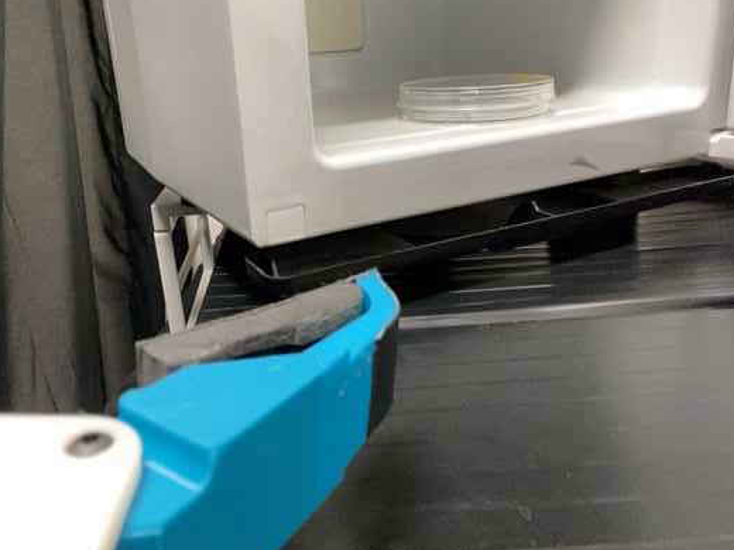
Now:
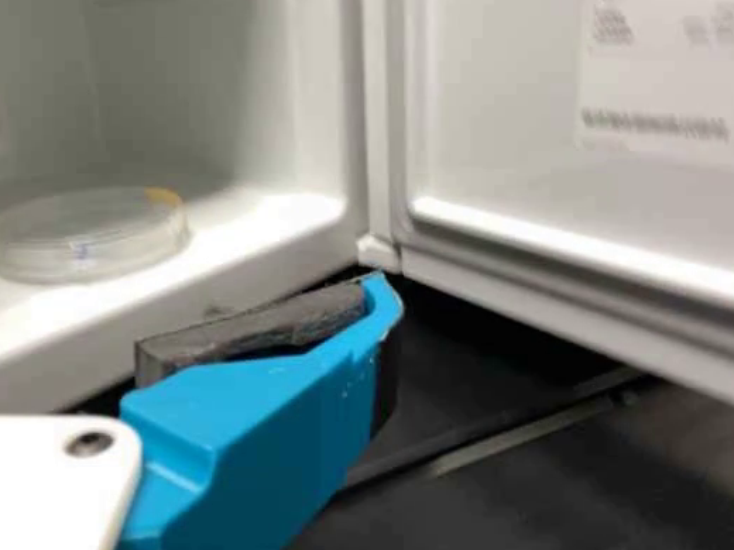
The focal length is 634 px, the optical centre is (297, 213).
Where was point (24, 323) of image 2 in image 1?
[438, 138]
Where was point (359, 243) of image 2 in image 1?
[711, 138]
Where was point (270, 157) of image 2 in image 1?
[624, 58]
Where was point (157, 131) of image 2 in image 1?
[500, 49]
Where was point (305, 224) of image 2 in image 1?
[663, 110]
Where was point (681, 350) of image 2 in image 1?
out of view
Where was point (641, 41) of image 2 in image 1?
out of view
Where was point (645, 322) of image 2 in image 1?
out of view
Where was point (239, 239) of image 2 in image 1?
[599, 114]
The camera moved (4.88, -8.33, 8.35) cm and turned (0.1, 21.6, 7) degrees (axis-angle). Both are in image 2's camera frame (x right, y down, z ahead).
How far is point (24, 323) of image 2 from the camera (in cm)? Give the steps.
Match in image 1: (438, 138)
Lens distortion: small
With the camera's turn undone = (438, 138) rotated by (-0.1, -21.6, -7) degrees = (186, 138)
Disparity in y = 138 - 323 = -185 px
Pixels from centre = 138 - 213 = -75 px
Depth = (focal length × move down - pixels from centre × move ahead) / disparity = (634 × (-8.33) - (-75) × 8.35) / (-185) = (-5281.22 - (-626.25)) / (-185) = -4654.97 / (-185) = 25.2 cm
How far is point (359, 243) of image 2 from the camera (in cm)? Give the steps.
Match in image 1: (711, 138)
Lens distortion: small
With the camera's turn undone = (711, 138) rotated by (-0.1, -21.6, -7) degrees = (417, 120)
Disparity in y = 120 - 243 = -123 px
Pixels from centre = 120 - 213 = -93 px
Depth = (focal length × move down - pixels from centre × move ahead) / disparity = (634 × (-8.33) - (-93) × 8.35) / (-123) = (-5281.22 - (-776.55)) / (-123) = -4504.67 / (-123) = 36.6 cm
